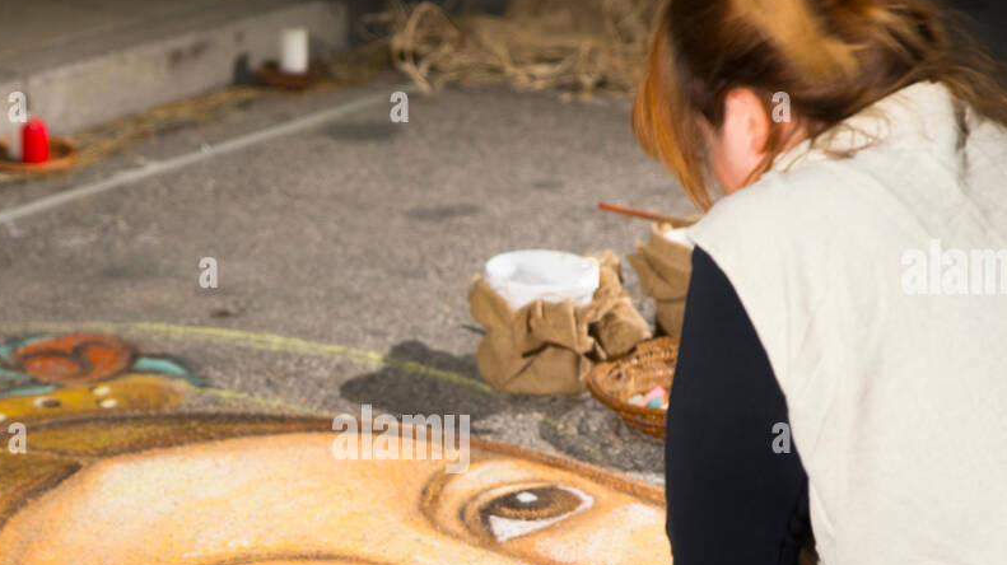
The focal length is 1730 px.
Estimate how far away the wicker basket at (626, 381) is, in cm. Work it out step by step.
Edge pixels: (661, 336), (661, 438)
Real size: about 20.2 cm
Apparent size = 438 - 336 = 102 px
Distance from the camera = focal length * real size / apparent size = 1730 * 20.2 / 102 = 342.6 cm
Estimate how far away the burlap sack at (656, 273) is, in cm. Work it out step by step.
Edge pixels: (676, 226), (660, 334)
Real size: about 22.8 cm
Apparent size = sqrt((676 - 660)^2 + (334 - 226)^2) = 109 px
Distance from the camera = focal length * real size / apparent size = 1730 * 22.8 / 109 = 361.9 cm
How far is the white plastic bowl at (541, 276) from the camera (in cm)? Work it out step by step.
Edge pixels: (485, 281), (599, 271)
Real size: about 24.3 cm
Apparent size = sqrt((599 - 485)^2 + (281 - 271)^2) = 114 px
Distance from the camera = focal length * real size / apparent size = 1730 * 24.3 / 114 = 368.8 cm
